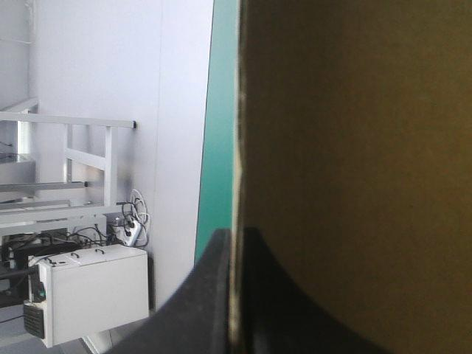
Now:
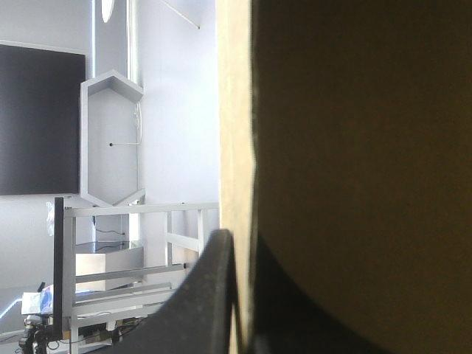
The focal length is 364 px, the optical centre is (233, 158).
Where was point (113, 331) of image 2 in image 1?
[1, 246]
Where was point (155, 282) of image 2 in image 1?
[50, 198]
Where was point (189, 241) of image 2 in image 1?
[93, 159]
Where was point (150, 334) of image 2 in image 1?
on the gripper
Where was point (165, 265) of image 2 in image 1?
[63, 181]
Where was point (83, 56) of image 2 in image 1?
out of view
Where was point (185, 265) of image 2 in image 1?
[86, 183]
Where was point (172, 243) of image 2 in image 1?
[72, 160]
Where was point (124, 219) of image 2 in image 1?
[11, 127]
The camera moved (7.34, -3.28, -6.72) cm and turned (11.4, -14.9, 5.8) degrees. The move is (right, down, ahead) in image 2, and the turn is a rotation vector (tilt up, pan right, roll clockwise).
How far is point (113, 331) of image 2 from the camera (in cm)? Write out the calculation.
Same point in image 1: (1, 246)
Lens distortion: small
Without the rotation = (1, 246) rotated by (-11.4, 14.9, -5.8) degrees = (119, 330)
Parallax in x = 119 − 113 = 6 px, too small to triangulate
Depth ≈ 290.3 cm
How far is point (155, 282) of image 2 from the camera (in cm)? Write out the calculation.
Same point in image 1: (50, 198)
Lens distortion: small
Without the rotation = (50, 198) rotated by (-11.4, 14.9, -5.8) degrees = (160, 280)
Parallax in x = 160 − 155 = 5 px, too small to triangulate
Depth ≈ 349.1 cm
